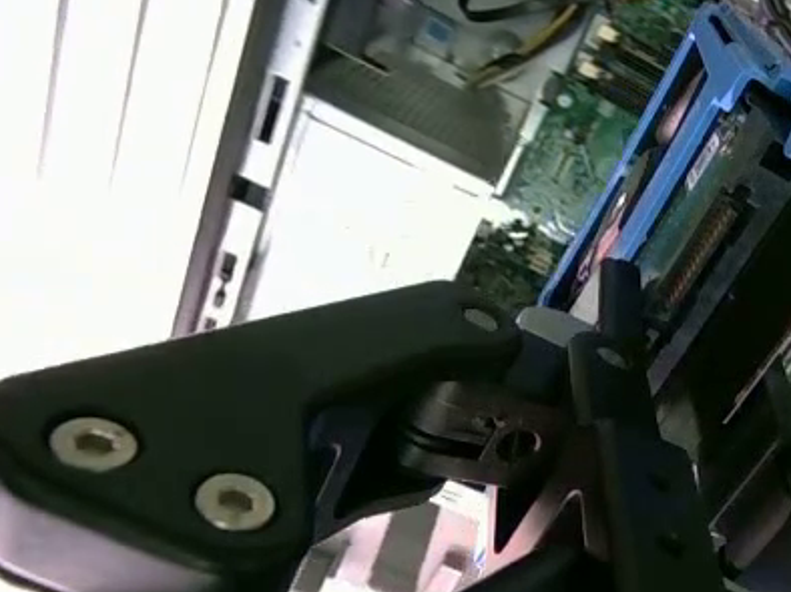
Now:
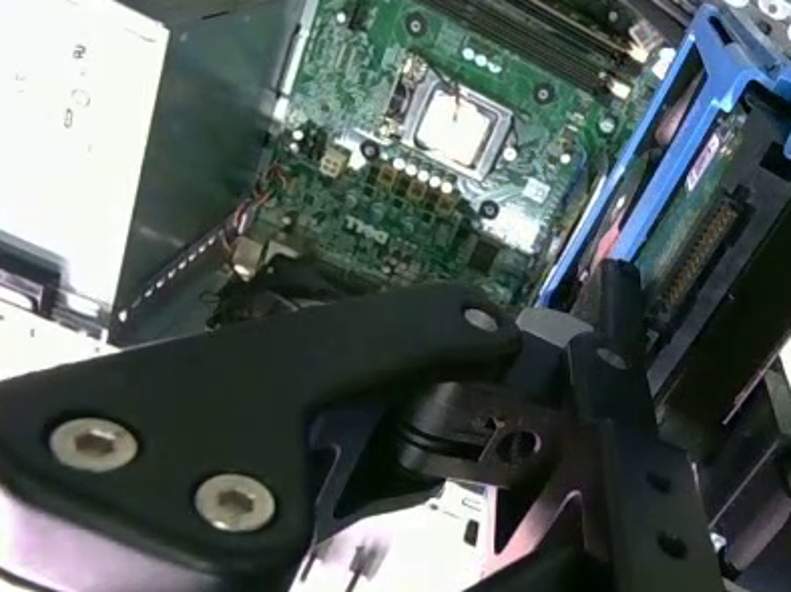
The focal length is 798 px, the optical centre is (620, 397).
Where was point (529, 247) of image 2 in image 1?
hidden
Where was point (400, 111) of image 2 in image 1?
hidden
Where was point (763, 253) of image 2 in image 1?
moved
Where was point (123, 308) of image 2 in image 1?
hidden
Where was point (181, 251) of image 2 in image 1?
hidden
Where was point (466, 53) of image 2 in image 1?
hidden
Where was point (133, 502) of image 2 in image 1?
on the gripper
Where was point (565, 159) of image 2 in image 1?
hidden
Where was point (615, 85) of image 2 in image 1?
out of view
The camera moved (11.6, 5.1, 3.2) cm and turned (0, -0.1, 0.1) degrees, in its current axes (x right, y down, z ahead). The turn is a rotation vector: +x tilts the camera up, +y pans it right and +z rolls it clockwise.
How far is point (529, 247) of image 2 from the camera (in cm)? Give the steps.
Match in image 1: hidden, so can't triangulate
Depth by eye ≈ 48.2 cm
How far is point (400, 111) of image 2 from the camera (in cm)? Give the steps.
Match in image 1: hidden, so can't triangulate
Depth by eye ≈ 43.5 cm
